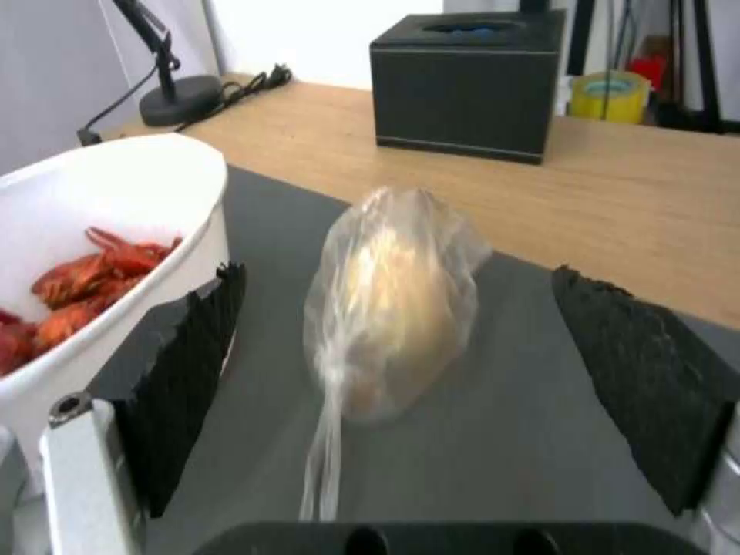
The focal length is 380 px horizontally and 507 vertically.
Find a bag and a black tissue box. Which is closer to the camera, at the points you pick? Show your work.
Bag: at (393, 300), depth ~ 21.7 cm
Black tissue box: at (470, 74), depth ~ 40.8 cm
Comparison: 21.7 < 40.8
Closer to the camera: bag
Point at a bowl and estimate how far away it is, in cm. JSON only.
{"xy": [93, 231], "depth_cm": 33.7}
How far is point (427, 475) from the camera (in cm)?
20.1
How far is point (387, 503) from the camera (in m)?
0.195
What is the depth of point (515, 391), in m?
0.227
